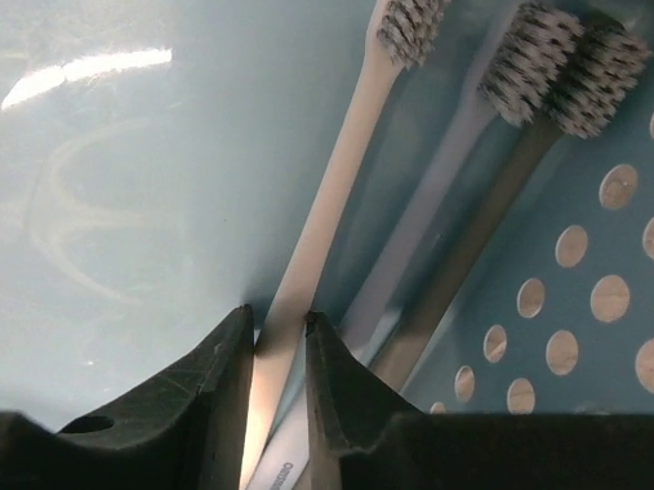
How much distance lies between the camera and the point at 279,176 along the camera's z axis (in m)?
0.12

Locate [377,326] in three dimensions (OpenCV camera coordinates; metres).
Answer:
(0.013, 0.021, 0.148)

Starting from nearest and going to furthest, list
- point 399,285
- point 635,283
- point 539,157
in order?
point 635,283, point 539,157, point 399,285

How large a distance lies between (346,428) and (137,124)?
78 millimetres

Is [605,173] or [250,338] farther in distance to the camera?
[250,338]

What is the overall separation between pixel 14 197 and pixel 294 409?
9.1 cm

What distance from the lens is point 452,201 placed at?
5.02 inches

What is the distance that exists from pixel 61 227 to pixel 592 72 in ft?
0.38

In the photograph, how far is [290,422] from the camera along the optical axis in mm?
159

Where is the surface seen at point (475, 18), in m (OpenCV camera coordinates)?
(0.026, -0.041, 0.102)

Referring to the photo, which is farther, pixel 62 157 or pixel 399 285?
pixel 399 285

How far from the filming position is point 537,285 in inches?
4.66

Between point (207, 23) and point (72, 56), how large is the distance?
0.03 meters

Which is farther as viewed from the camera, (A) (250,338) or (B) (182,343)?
(B) (182,343)

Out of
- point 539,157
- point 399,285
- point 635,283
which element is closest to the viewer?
point 635,283

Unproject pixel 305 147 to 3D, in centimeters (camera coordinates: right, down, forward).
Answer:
(-0.5, -2.1, 12.1)

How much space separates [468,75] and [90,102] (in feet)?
0.25

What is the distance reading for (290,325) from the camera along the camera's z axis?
144mm

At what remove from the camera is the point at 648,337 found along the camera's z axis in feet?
0.30

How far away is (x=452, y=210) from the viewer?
129 millimetres

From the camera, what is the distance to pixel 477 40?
10.5 cm

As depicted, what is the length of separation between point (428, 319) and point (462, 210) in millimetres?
31

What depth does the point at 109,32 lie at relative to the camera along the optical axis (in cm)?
10.4
